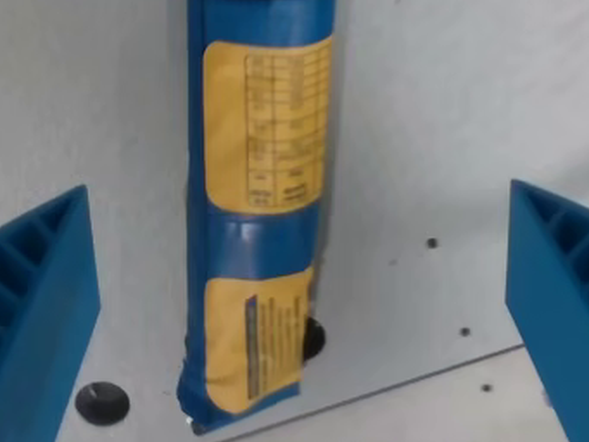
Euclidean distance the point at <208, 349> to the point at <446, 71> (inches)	4.3
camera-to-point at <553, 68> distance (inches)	12.0
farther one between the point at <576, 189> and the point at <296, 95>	point at <576, 189>
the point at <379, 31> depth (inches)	11.7
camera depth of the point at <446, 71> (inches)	12.0
